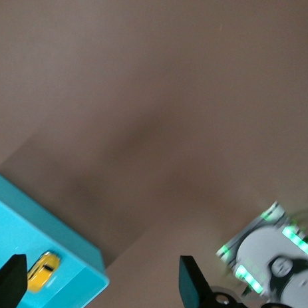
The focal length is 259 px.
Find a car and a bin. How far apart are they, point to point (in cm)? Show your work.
Car: at (43, 271), depth ≈ 55.0 cm
Bin: at (68, 238), depth ≈ 52.6 cm
Offset in the image plane ≈ 9.8 cm
Depth offset = 55.0 − 52.6 = 2.4 cm
Straight-line distance = √(offset in the image plane² + depth offset²) = √(9.8² + 2.4²) = 10.1 cm
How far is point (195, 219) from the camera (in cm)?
61.9
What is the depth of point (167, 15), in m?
0.475
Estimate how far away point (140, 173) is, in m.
0.562
